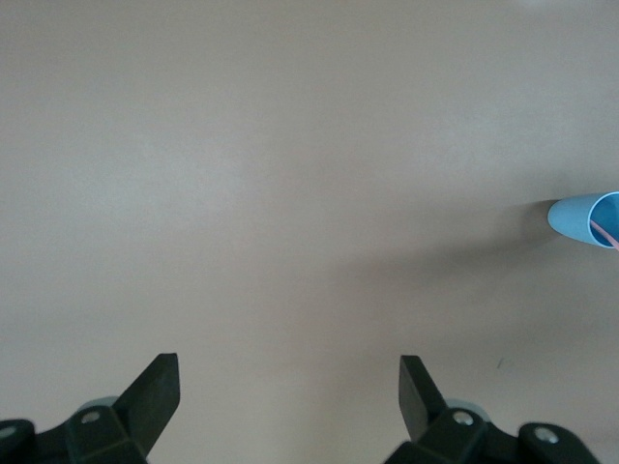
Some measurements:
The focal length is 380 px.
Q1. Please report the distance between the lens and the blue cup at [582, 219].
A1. about 20.6in

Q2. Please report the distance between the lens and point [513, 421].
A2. about 25.7in

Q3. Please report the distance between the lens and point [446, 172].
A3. about 23.6in

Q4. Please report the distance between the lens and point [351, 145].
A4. about 23.2in

